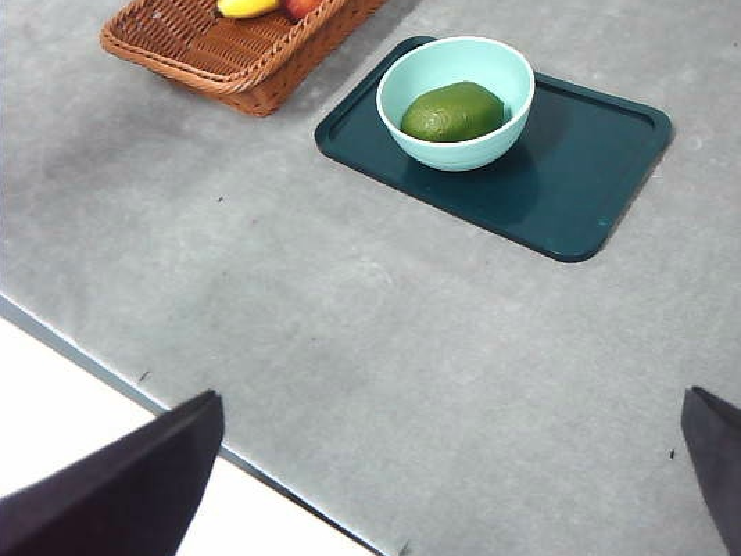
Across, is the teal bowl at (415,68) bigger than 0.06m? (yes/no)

yes

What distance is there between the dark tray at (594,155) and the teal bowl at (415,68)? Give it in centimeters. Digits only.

15.9

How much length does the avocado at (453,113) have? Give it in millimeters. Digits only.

79

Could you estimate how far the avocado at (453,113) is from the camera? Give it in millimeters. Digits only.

468

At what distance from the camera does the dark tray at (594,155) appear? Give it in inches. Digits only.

19.4

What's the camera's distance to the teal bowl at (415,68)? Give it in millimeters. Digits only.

504

